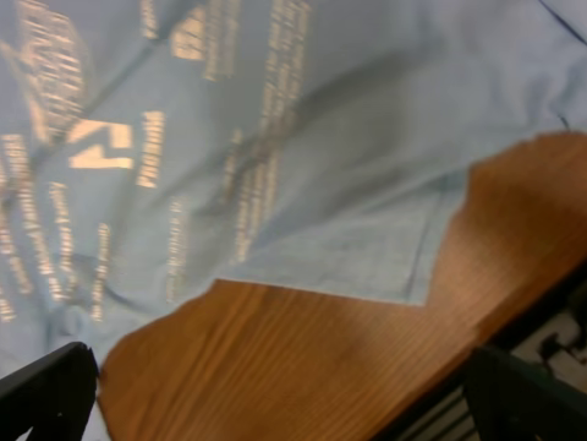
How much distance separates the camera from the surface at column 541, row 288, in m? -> 0.320 m
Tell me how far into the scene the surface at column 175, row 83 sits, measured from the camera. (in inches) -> 10.6 in
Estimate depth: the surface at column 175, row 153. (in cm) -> 28.7 cm
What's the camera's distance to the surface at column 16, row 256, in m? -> 0.314 m
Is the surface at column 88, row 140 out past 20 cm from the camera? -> Yes
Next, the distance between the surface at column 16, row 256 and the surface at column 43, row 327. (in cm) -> 6.9 cm
